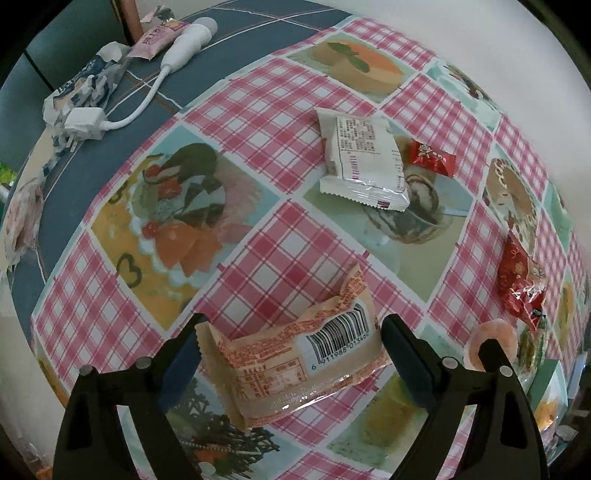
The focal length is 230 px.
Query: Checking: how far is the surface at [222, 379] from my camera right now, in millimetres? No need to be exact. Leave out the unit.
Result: 88
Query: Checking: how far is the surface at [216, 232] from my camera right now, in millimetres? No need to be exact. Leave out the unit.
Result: 138
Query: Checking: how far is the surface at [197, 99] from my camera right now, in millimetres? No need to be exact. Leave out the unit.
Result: 158
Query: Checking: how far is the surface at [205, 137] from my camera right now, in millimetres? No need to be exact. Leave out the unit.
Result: 151
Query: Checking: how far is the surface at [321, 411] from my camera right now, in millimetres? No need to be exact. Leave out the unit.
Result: 120
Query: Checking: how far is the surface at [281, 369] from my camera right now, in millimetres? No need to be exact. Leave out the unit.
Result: 91
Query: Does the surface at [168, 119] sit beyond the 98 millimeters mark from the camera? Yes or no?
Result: yes
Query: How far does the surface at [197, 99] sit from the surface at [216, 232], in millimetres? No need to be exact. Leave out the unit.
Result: 135
